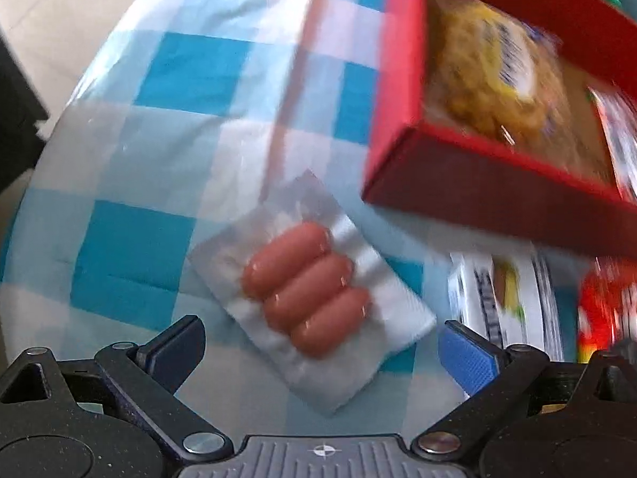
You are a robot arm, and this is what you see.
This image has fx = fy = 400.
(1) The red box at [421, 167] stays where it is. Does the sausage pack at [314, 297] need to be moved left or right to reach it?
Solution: right
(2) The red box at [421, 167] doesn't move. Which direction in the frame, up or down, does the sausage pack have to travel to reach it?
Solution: up
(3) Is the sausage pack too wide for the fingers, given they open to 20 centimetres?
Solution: no
